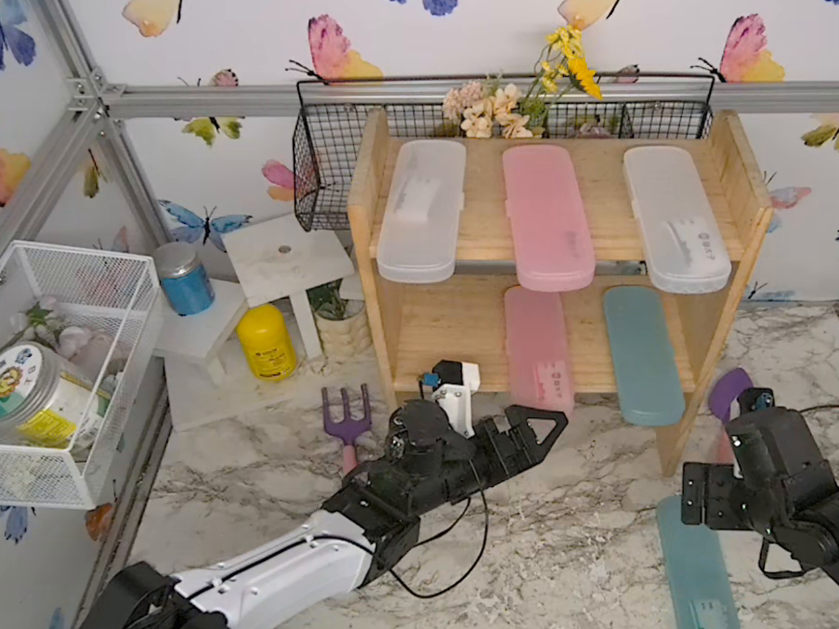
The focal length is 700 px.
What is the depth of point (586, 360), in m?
0.891
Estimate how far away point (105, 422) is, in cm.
68.2
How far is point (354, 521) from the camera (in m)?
0.629
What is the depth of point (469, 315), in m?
0.932
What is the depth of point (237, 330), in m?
1.019
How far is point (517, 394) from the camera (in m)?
0.833
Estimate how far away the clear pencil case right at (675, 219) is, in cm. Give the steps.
Endpoints: (637, 228), (713, 210)
True size ≈ 7.8 cm
Apparent size = √((713 - 637)² + (228 - 210)²) = 78 px
Depth = focal length · true size / apparent size = 700 · 7.8 / 78 = 70.0 cm
